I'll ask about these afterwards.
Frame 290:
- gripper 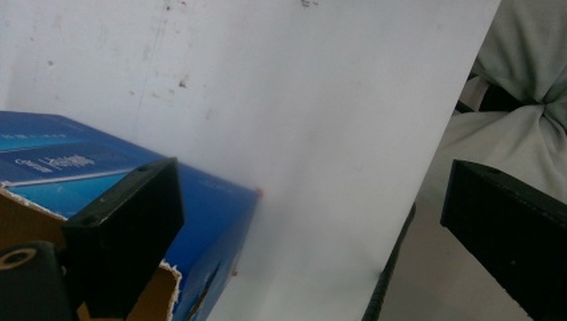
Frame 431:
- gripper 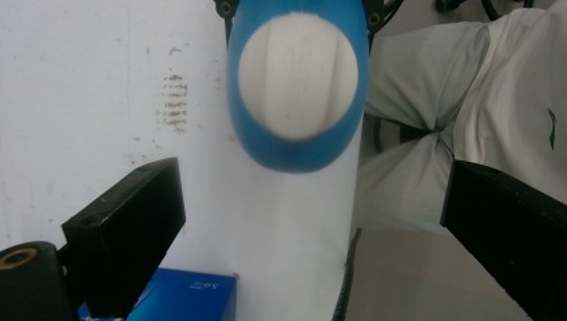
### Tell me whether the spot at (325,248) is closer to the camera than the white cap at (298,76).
nope

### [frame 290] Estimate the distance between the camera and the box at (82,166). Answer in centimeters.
20.7

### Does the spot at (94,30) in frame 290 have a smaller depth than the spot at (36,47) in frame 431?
yep

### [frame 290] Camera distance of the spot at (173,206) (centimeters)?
9.4

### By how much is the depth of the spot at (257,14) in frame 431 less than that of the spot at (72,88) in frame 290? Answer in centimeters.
22.1

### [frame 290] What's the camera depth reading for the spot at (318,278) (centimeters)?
30.4

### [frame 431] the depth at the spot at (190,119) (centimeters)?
37.2

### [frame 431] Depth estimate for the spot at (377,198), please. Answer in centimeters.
50.2

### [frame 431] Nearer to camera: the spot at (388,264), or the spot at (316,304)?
spot at (316,304)

